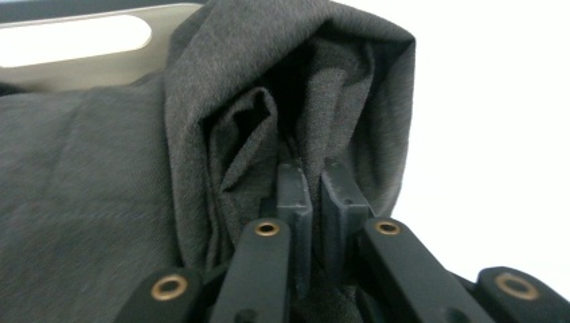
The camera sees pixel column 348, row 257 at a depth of 78 mm.
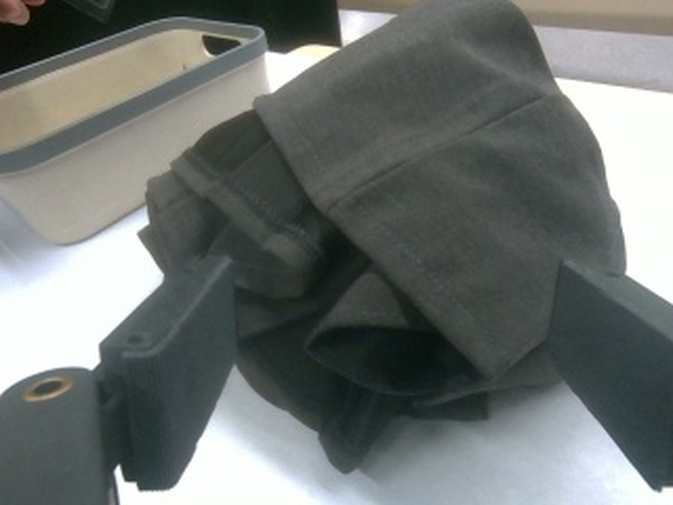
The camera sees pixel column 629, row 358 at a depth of 73 mm.
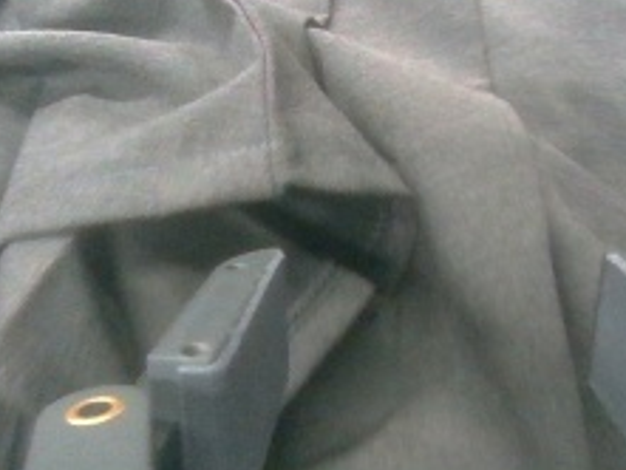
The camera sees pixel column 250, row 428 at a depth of 81 mm.
